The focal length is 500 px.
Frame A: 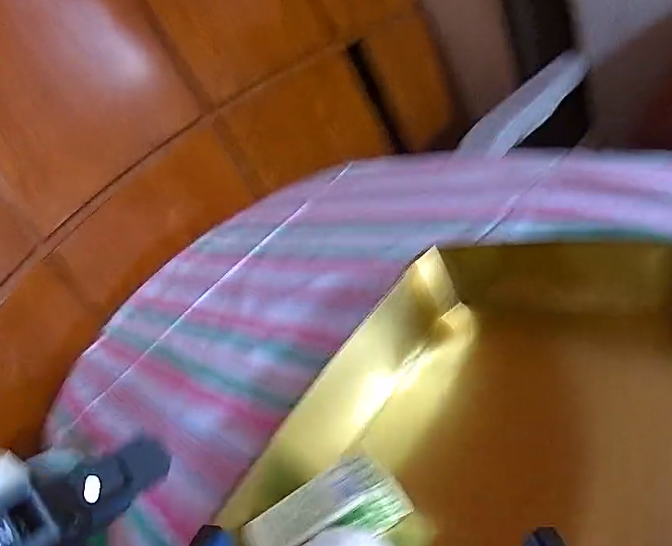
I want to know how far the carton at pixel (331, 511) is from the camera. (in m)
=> Its depth is about 0.205 m.
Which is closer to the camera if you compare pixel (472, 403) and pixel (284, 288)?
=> Pixel (472, 403).
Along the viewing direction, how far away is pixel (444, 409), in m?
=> That's 0.270 m.
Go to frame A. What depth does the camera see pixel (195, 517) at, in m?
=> Approximately 0.288 m.
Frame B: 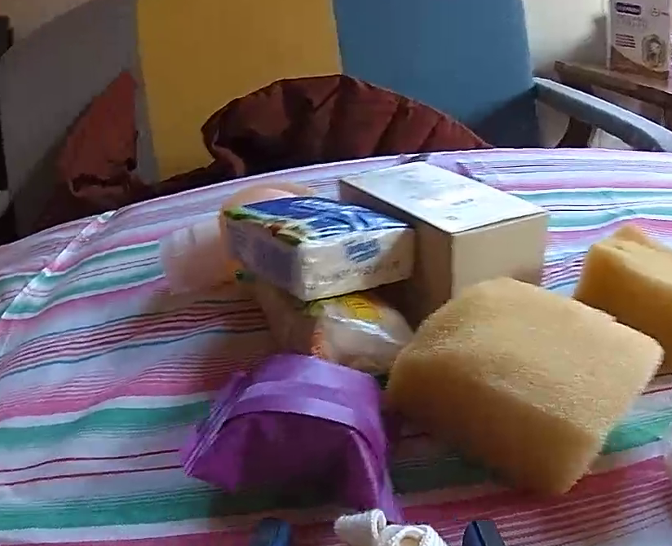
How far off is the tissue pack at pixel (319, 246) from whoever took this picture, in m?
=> Approximately 0.173 m.
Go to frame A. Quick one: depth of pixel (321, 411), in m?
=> The camera is 0.263 m from pixel (321, 411).
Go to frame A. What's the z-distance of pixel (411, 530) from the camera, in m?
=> 0.212 m.
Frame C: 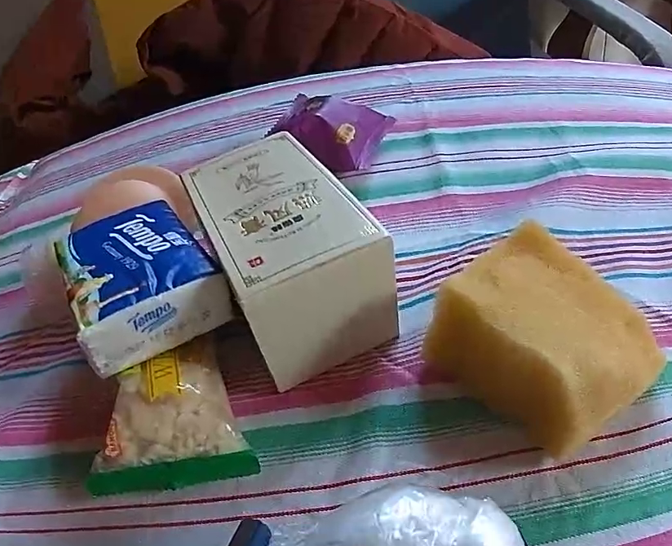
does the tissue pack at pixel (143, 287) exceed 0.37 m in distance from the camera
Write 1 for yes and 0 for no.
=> 0
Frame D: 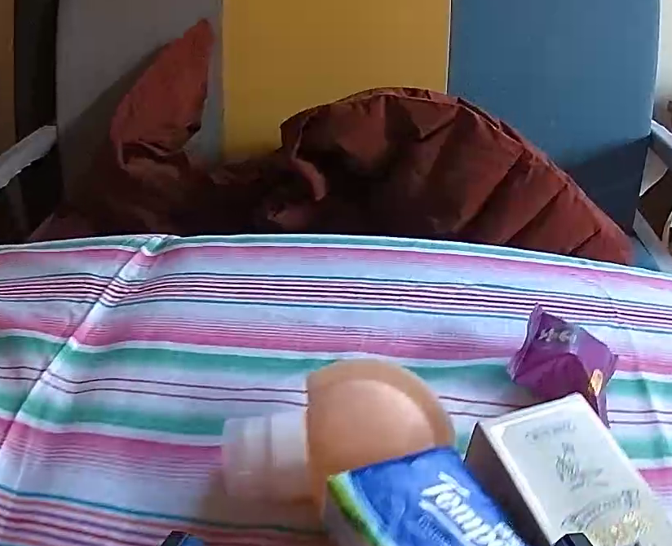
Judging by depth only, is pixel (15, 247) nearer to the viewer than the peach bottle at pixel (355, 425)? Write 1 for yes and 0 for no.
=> 0
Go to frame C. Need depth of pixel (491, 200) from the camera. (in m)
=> It's roughly 0.241 m from the lens.
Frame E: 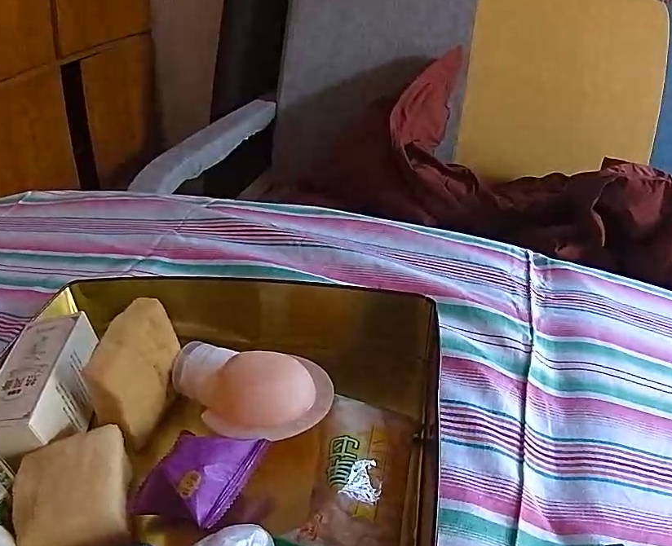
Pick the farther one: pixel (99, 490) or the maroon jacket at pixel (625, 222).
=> The maroon jacket at pixel (625, 222), I'd say.
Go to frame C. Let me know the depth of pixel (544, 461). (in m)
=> Looks like 0.141 m.
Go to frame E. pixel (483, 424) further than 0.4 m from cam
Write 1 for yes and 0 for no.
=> 0
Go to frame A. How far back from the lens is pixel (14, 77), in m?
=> Close to 0.643 m.
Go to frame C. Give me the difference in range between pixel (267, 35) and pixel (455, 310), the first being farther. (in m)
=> Just about 0.350 m.
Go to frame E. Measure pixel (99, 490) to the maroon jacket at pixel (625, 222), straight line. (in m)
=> Best guess: 0.642 m.
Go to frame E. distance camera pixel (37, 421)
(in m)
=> Looks like 0.227 m.
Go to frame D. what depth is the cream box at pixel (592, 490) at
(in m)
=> 0.144 m.
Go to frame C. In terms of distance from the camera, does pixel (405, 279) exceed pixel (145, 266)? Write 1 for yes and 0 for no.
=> 1
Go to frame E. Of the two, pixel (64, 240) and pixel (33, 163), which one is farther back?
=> Pixel (33, 163) lies farther out.
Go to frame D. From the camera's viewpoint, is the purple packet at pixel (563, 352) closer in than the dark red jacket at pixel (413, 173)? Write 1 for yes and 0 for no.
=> 1
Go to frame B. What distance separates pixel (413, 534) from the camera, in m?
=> Looks like 0.094 m.
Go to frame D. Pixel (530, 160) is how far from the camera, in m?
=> Maybe 0.471 m.
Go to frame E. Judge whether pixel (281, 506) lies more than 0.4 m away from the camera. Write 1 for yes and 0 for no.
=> 0
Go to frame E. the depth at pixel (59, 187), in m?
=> It's roughly 1.079 m from the lens.
